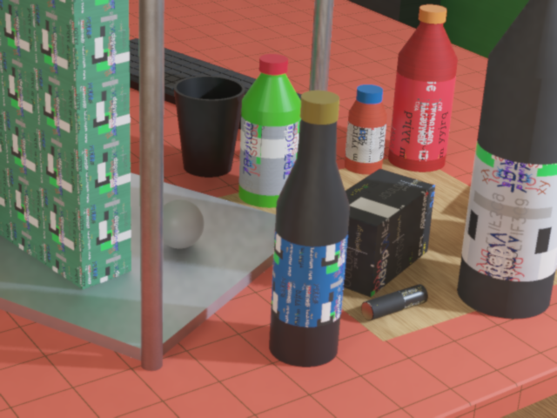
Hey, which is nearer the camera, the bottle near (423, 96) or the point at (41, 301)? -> The point at (41, 301).
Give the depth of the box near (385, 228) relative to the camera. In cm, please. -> 105.8 cm.
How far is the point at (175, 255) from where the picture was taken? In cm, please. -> 110.5 cm.
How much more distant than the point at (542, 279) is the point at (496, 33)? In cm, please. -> 296.7 cm.
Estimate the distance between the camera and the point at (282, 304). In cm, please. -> 94.8 cm.
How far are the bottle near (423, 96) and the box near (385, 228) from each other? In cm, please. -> 29.1 cm.
